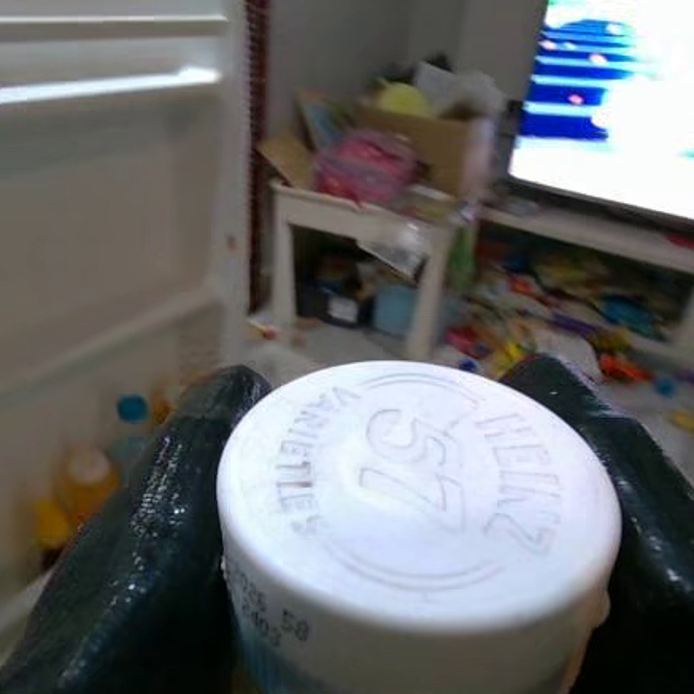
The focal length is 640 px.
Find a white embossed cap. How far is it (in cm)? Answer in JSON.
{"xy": [421, 526], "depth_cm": 5.9}
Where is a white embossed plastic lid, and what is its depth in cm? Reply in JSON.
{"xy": [407, 494], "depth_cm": 6.2}
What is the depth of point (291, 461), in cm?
6.4
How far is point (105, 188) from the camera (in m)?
0.543
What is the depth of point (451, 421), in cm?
6.9
